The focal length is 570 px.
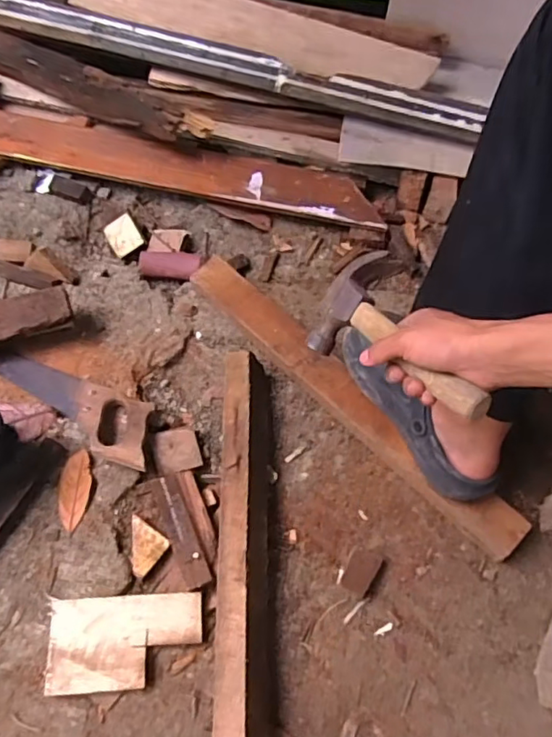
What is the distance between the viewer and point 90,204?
37.72 inches

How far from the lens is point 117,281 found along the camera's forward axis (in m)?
0.886

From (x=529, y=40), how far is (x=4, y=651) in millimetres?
808

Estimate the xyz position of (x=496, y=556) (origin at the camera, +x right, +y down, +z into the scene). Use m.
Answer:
(0.277, 0.236, 0.718)

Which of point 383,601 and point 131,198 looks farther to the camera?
point 131,198

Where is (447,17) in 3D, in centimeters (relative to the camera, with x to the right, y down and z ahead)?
(29.8, -61.1, 101.5)

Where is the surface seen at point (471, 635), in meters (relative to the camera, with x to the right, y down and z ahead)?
(0.240, 0.328, 0.702)

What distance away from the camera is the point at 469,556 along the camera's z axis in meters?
0.733

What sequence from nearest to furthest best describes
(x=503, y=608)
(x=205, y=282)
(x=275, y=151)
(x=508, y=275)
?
(x=508, y=275) → (x=503, y=608) → (x=205, y=282) → (x=275, y=151)

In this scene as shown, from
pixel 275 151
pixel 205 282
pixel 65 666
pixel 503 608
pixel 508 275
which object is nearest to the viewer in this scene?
pixel 508 275

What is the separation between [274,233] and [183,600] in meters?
0.568

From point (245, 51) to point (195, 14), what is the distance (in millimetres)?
119

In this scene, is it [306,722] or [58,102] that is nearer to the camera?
[306,722]

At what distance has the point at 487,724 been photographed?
668 millimetres

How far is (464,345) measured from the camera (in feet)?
1.508

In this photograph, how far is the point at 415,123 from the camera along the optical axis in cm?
92.3

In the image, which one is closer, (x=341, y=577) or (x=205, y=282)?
(x=341, y=577)

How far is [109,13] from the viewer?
0.971 meters

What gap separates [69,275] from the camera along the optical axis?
0.875 metres

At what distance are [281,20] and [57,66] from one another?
37.6 centimetres

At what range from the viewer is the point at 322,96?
3.026ft

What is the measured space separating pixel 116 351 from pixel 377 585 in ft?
1.583

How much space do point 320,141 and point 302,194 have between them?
0.352ft
